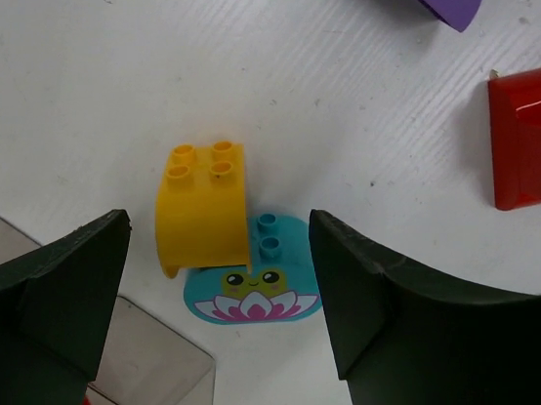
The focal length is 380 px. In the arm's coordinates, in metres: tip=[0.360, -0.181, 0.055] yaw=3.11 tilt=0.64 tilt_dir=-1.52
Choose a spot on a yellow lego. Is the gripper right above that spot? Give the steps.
Yellow lego: pixel (201, 226)
Spot straight below the gripper: (216, 217)
Offset right in the image ≈ -0.003 m
Offset up in the image ≈ 0.003 m
Image right, in the arm's axes = (cos(yaw), sin(yaw)) = (cos(3.11), sin(3.11)) = (-1.000, 0.032)
Image up, in the arm's axes = (-sin(yaw), cos(yaw)) = (-0.032, -1.000)
Move = offset right * image right + offset up * image up = -0.003 * (-1.000, 0.032) + 0.003 * (-0.032, -1.000) = (0.003, -0.003) m
New position = tip + move = (0.360, -0.181) + (0.003, -0.003) = (0.363, -0.184) m
Distance to move = sqrt(0.003^2 + (-0.003)^2) = 0.004 m
Lined up (within 0.02 m)? 0.004 < 0.02, so yes
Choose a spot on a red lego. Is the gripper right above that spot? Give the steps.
Red lego: pixel (516, 93)
Spot straight below the gripper: (216, 217)
Offset right in the image ≈ 0.124 m
Offset up in the image ≈ 0.047 m
Image right, in the arm's axes = (cos(yaw), sin(yaw)) = (cos(3.11), sin(3.11)) = (-1.000, 0.032)
Image up, in the arm's axes = (-sin(yaw), cos(yaw)) = (-0.032, -1.000)
Move = offset right * image right + offset up * image up = 0.124 * (-1.000, 0.032) + 0.047 * (-0.032, -1.000) = (-0.126, -0.043) m
New position = tip + move = (0.360, -0.181) + (-0.126, -0.043) = (0.234, -0.224) m
Distance to move = sqrt((-0.126)^2 + (-0.043)^2) = 0.133 m
Lined up (within 0.02 m)? 0.133 >= 0.02, so no
